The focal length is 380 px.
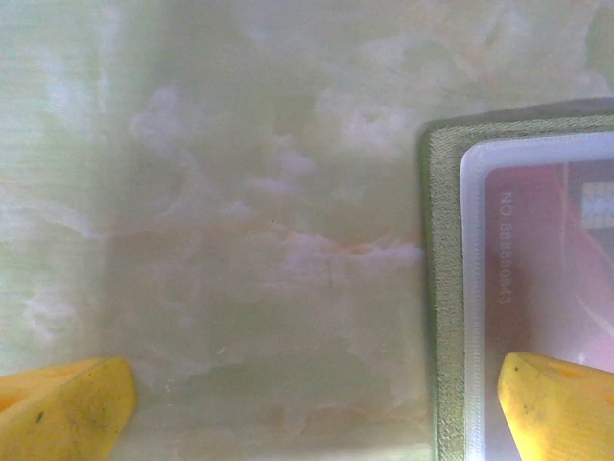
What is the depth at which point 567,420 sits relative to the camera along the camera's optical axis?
0.242 ft

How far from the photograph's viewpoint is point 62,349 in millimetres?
90

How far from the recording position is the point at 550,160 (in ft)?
0.309

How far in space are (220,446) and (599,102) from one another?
0.130 metres

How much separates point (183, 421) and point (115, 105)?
0.078 m

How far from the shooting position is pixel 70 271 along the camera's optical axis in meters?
0.088

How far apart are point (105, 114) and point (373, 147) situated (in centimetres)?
6.2

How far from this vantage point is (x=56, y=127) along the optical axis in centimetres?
8.4

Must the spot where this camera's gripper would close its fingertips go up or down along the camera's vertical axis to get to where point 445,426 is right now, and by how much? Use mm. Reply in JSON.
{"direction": "down", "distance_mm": 23}

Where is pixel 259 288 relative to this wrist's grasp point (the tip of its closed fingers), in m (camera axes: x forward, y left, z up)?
(-0.003, 0.013, 0.016)

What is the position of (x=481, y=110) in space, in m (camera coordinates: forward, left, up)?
(0.092, -0.043, 0.029)

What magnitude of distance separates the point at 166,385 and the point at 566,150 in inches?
4.58

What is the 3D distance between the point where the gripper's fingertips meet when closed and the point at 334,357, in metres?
0.006

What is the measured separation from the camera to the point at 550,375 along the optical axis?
0.257 ft

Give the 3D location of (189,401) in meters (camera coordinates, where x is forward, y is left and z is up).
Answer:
(0.094, 0.030, -0.043)

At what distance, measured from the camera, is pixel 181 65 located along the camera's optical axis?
85 millimetres

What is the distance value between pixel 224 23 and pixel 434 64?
0.164ft

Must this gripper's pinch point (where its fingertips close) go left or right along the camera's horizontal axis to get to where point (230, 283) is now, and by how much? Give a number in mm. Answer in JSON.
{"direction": "left", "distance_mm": 20}

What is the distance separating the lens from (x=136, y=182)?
3.43 inches

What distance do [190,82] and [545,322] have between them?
0.108 meters

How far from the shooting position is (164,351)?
0.092 meters

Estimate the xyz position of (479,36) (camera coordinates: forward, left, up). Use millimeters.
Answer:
(90, -41, 46)
